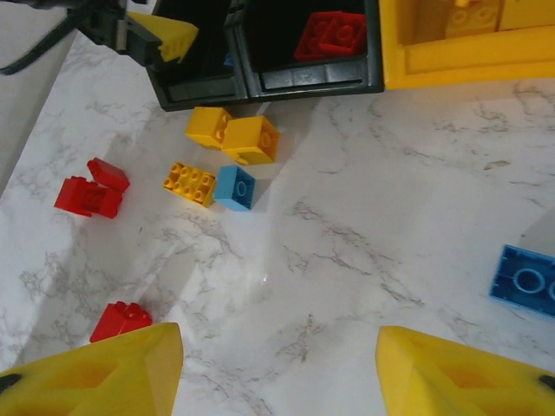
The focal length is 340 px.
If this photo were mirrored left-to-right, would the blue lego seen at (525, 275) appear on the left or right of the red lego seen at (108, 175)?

left

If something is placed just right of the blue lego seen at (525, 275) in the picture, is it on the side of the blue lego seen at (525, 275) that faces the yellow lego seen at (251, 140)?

no

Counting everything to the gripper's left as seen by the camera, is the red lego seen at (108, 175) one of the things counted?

yes

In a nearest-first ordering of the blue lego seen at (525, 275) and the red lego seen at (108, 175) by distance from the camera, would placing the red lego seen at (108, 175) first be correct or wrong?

wrong

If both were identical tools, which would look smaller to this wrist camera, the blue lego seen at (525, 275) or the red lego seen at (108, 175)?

the red lego

